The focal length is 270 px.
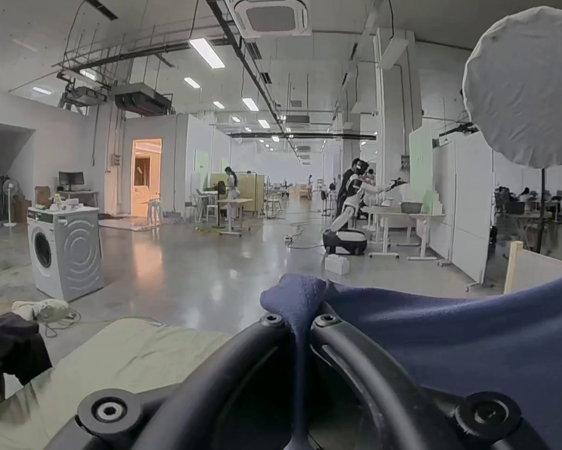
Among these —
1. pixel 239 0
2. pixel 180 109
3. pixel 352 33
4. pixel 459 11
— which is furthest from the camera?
pixel 180 109

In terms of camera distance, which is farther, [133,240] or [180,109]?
[180,109]

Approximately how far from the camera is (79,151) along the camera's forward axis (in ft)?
19.576

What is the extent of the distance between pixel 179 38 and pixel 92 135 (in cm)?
368.3

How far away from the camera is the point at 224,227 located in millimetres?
6163

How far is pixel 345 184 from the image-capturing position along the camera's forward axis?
4245mm

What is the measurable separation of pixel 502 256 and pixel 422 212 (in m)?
1.704

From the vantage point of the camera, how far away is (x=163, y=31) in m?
5.045

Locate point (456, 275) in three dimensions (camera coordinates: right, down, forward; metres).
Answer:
(2.227, 0.725, 2.931)

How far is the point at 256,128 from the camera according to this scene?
299.93 inches

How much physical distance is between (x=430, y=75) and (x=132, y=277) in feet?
25.253

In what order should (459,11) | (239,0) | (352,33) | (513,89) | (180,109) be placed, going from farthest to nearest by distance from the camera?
(180,109)
(352,33)
(459,11)
(239,0)
(513,89)

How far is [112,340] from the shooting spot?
3.143 feet

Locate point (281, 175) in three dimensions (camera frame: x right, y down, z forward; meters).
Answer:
(0.001, -1.413, 7.559)

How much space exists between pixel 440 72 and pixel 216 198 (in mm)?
6844

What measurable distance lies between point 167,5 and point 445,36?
6.913 meters

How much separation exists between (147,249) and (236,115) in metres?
5.124

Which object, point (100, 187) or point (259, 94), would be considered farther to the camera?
point (259, 94)

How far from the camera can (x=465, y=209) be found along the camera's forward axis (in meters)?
2.829

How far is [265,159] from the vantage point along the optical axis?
24.966 feet

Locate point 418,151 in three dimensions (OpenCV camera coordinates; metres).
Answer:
(2.329, -1.205, 4.006)

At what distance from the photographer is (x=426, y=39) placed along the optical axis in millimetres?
5073

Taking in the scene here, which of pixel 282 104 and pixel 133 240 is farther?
pixel 282 104
